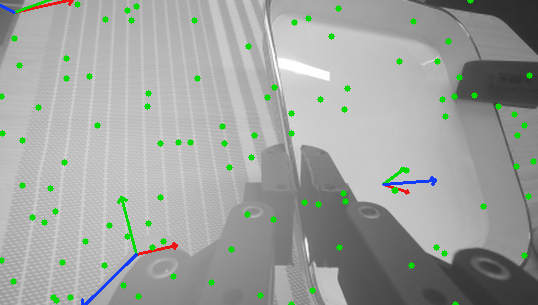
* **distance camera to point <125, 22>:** 273 millimeters
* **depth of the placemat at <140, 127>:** 218 millimeters
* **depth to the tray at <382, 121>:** 172 millimeters
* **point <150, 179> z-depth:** 198 millimeters
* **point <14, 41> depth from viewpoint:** 227 millimeters
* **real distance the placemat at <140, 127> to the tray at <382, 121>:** 179 millimeters
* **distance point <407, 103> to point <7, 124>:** 274 millimeters
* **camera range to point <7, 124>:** 191 millimeters
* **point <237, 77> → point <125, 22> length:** 125 millimeters
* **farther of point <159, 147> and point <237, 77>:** Point <237, 77>
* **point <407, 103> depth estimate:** 181 millimeters
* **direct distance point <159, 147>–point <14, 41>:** 153 millimeters
